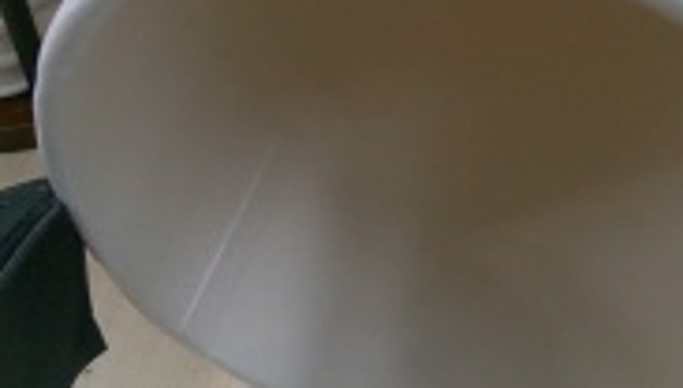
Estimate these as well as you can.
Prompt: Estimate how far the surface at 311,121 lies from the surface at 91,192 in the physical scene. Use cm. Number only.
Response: 4.2

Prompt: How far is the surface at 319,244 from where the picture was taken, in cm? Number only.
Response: 11.8

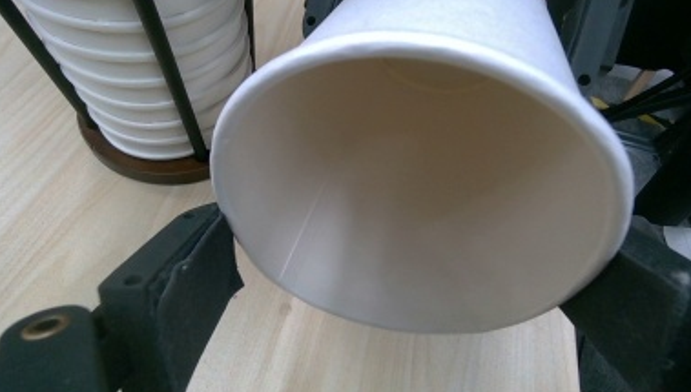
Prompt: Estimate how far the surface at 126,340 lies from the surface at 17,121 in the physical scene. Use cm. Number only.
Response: 23.2

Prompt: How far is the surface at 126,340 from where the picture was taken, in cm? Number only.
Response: 6.4

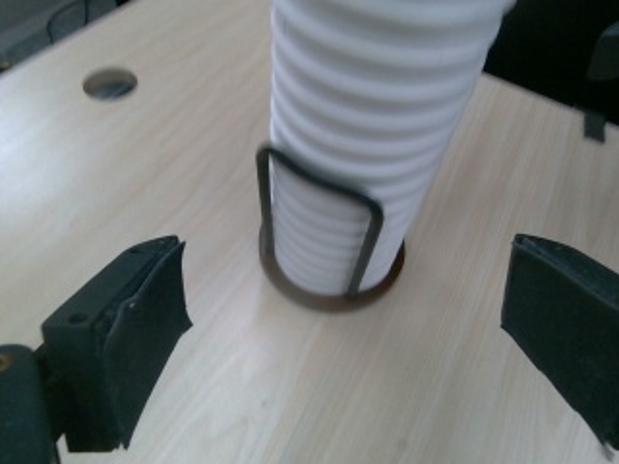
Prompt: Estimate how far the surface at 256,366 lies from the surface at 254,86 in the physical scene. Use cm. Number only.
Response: 27.7

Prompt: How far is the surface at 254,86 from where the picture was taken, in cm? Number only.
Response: 41.6

